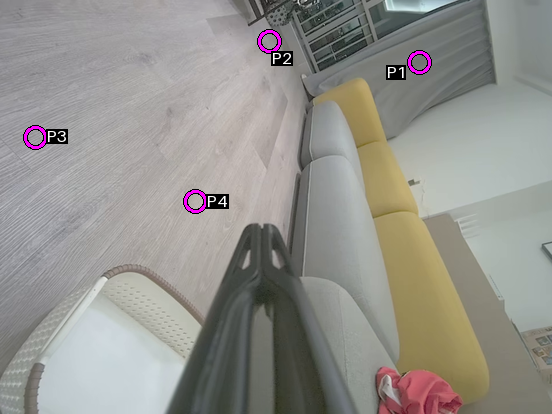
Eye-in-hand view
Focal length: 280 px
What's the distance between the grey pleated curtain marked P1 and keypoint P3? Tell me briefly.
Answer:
It's about 12.0 feet.
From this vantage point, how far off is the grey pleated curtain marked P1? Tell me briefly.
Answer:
Roughly 10.2 feet from the viewpoint.
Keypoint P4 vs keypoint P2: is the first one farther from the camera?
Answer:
No.
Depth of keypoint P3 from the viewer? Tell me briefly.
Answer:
Roughly 1.5 feet from the viewpoint.
